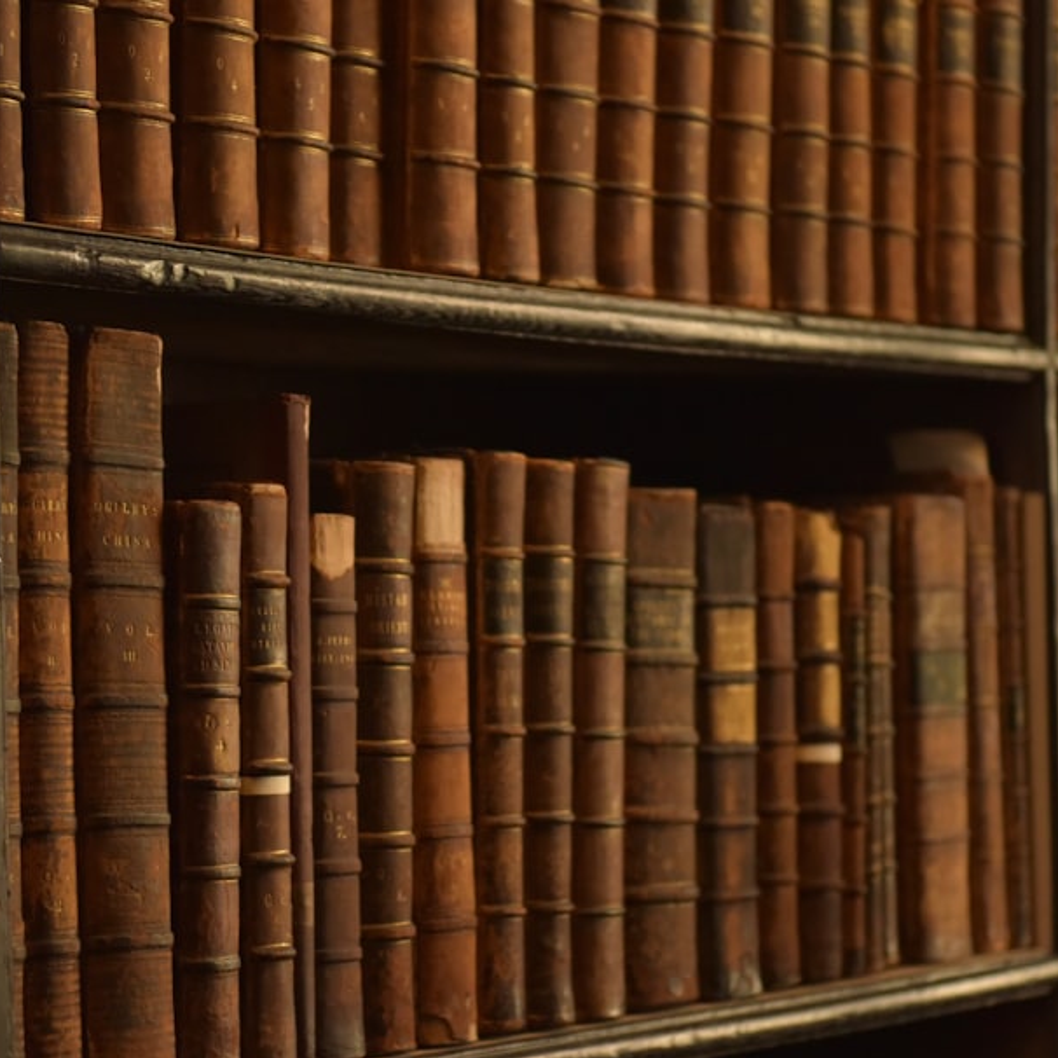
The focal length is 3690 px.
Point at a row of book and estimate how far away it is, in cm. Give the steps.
Position in the image: (486, 732)
Edges: (14, 732), (1044, 741)
Span in the image = √((1044 − 14)² + (741 − 732)²) = 1030 px
True span ≈ 59.5 cm
Depth = focal length × true span ÷ span in the image = 3690 × 59.5 ÷ 1030 = 213.2 cm
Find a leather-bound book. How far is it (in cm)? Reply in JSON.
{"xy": [13, 699], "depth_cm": 190.5}
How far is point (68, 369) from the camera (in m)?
1.951
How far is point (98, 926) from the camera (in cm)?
195.3
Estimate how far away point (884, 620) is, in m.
2.403
